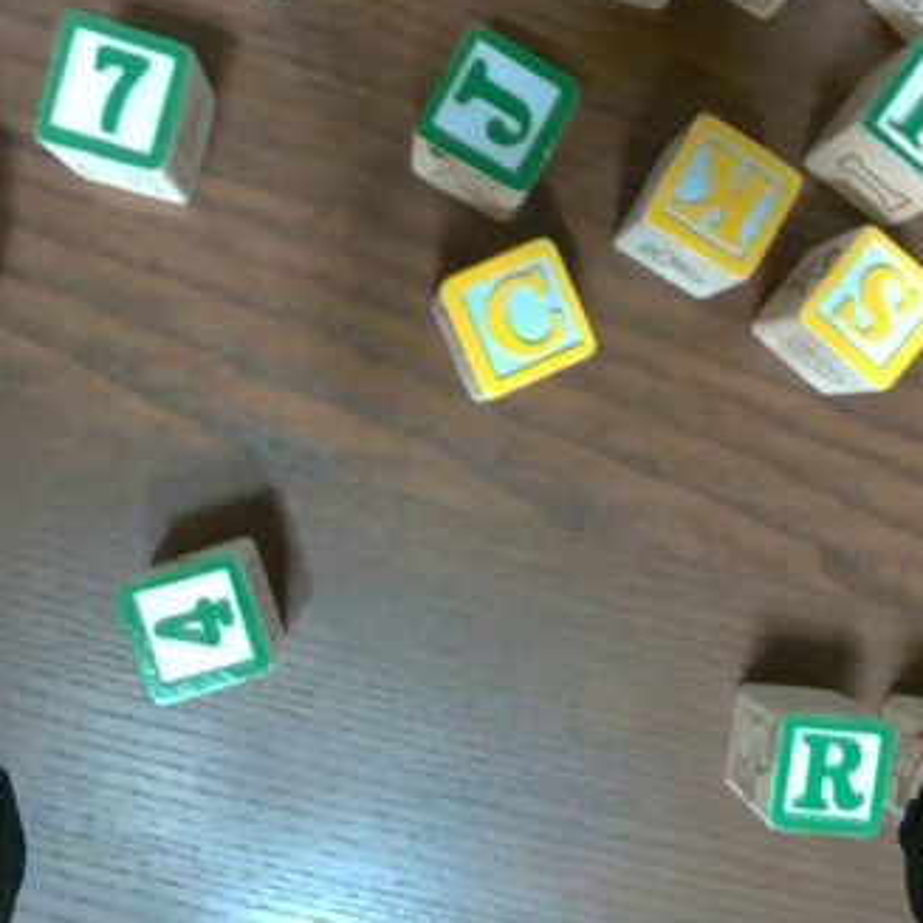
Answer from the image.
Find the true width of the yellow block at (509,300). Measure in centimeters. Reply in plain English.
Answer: The yellow block at (509,300) is roughly 3.2 centimeters across.
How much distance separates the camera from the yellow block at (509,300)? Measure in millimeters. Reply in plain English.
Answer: The distance from the camera to the yellow block at (509,300) is 217 millimeters.
